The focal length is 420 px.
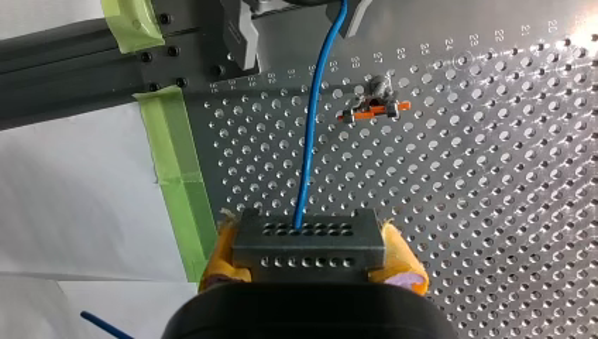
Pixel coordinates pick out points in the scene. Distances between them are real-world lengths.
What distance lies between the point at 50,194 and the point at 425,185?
423 mm

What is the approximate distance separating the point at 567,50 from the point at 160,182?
1.319 ft

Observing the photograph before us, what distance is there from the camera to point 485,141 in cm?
38.1

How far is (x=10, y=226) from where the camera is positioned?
533 mm

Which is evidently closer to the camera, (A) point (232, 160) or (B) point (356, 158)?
(B) point (356, 158)

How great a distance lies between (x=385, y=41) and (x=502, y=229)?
205 mm

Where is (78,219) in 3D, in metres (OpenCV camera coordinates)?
(-0.262, 0.045, 0.503)

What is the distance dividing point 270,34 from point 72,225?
0.33m

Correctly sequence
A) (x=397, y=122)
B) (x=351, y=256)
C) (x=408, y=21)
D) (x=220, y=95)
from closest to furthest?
(x=351, y=256)
(x=408, y=21)
(x=397, y=122)
(x=220, y=95)

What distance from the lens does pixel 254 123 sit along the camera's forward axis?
419 millimetres

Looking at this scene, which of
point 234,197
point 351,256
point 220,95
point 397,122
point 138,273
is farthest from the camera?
point 138,273

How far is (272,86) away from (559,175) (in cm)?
27.1

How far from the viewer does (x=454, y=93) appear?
14.79 inches

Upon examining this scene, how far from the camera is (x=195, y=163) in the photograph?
1.458 feet

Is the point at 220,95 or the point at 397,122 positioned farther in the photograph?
the point at 220,95

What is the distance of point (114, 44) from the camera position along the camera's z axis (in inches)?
16.85

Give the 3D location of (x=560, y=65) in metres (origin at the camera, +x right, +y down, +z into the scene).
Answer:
(0.214, -0.095, 0.352)

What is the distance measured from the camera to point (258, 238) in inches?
4.63

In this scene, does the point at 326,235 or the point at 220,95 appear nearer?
the point at 326,235

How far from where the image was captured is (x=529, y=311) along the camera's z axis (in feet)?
1.37

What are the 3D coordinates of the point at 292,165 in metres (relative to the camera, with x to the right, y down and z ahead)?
(-0.008, -0.015, 0.424)

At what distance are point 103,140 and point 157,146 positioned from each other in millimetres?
63

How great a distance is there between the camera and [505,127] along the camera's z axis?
1.227 ft
